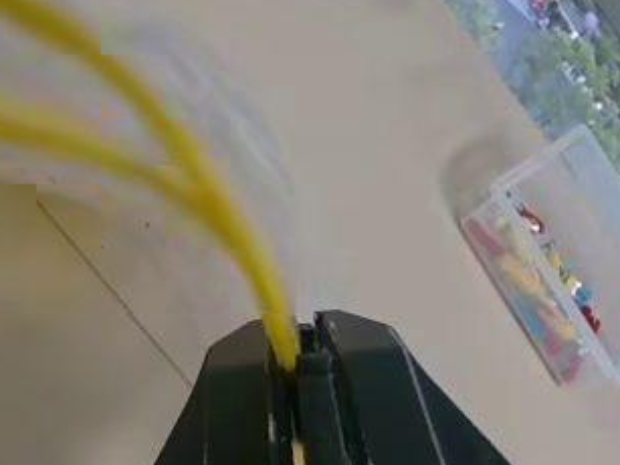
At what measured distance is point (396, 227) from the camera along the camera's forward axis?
1.010ft

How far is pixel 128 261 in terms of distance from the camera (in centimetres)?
18.3

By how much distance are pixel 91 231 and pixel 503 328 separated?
0.206 meters

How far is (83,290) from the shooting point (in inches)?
6.62

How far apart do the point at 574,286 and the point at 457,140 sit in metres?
0.089

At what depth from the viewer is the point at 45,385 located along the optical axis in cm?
14.7

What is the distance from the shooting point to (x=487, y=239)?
1.189 feet

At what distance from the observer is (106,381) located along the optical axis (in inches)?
6.29

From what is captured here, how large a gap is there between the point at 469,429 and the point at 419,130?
1.009 feet

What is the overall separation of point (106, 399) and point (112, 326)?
0.018m

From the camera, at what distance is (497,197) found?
0.369m

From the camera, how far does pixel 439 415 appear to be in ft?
0.241

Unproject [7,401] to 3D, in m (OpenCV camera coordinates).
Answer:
(-0.056, 0.031, 0.139)

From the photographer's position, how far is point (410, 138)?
360mm

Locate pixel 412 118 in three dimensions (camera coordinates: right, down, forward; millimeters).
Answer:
(46, -52, 373)

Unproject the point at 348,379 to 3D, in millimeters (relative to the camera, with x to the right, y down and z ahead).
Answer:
(4, 14, 78)
